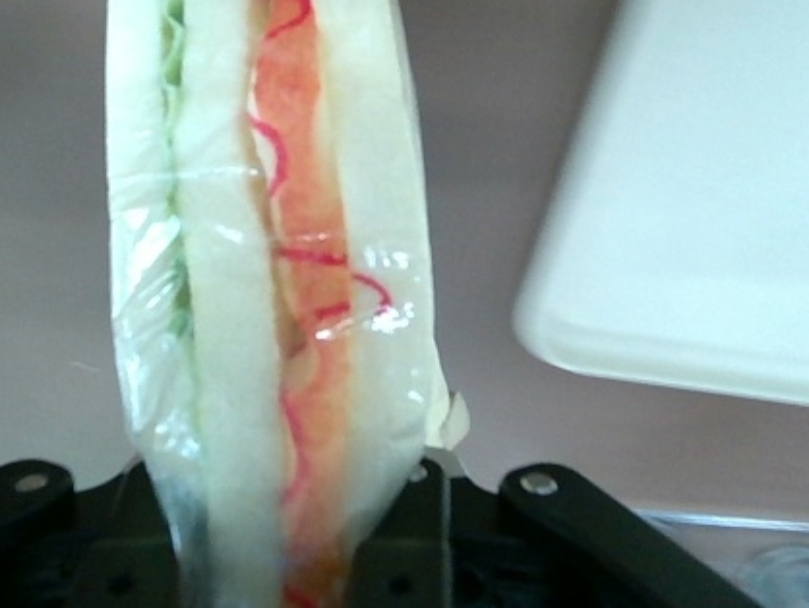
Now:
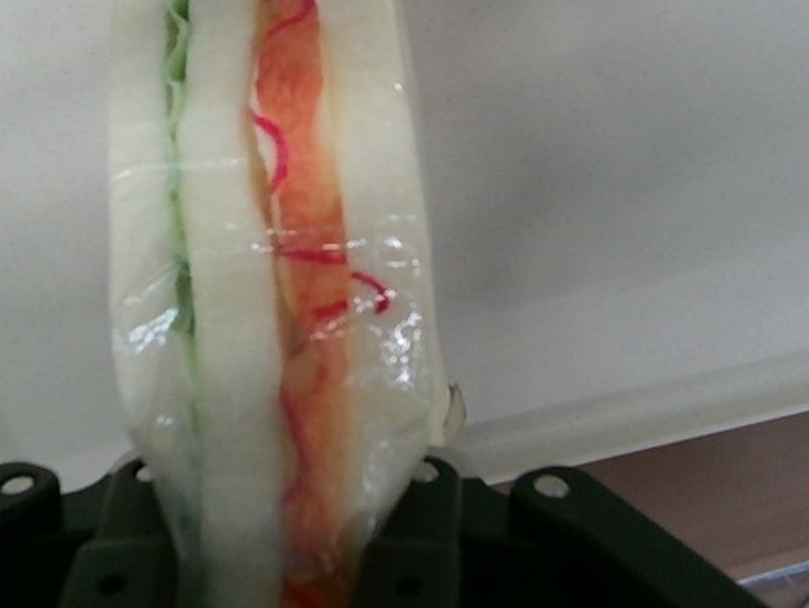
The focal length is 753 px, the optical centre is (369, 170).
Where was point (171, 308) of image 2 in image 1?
moved
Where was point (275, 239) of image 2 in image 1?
moved
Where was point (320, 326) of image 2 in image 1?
moved
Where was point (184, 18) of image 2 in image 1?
moved
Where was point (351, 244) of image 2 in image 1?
moved
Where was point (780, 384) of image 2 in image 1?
out of view
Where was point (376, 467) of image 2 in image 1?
moved
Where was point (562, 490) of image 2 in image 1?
on the gripper
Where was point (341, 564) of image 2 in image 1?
on the gripper
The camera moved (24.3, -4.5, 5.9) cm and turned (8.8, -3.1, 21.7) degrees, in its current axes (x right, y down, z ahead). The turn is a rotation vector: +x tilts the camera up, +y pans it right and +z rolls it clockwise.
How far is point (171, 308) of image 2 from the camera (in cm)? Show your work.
Same point in image 1: it moved, so can't triangulate
Estimated depth: about 10.0 cm
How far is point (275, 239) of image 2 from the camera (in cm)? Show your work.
Same point in image 1: it moved, so can't triangulate
Estimated depth: about 10.0 cm
